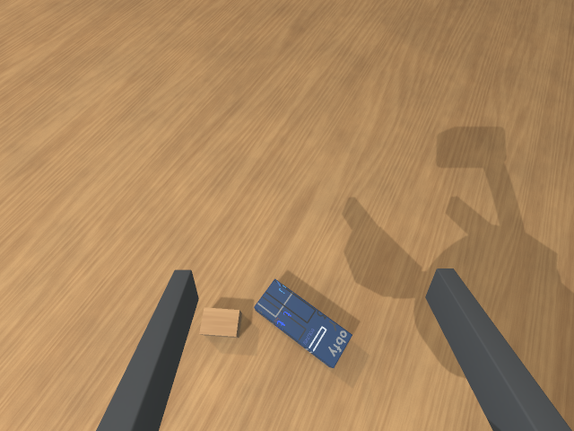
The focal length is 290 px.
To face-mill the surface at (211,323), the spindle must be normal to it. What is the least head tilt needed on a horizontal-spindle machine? 90 degrees
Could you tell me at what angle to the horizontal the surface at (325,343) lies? 0 degrees
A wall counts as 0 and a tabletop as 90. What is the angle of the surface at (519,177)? 90 degrees
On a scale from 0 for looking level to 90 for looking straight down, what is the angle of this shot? 64 degrees
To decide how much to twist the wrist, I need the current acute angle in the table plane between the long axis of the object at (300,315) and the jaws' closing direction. 36 degrees
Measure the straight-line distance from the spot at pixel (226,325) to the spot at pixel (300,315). 0.06 m
